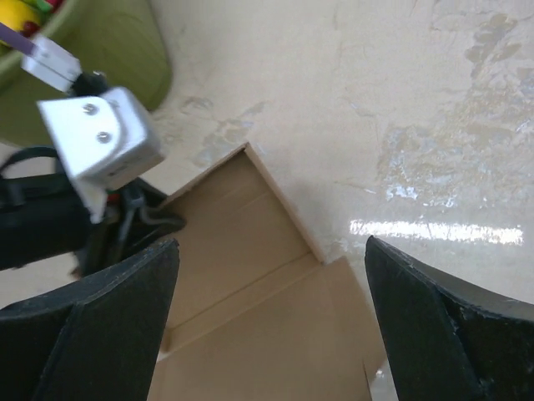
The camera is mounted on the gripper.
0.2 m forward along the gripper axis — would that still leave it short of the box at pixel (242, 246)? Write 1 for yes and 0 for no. 0
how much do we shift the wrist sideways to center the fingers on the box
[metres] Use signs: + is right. -0.031
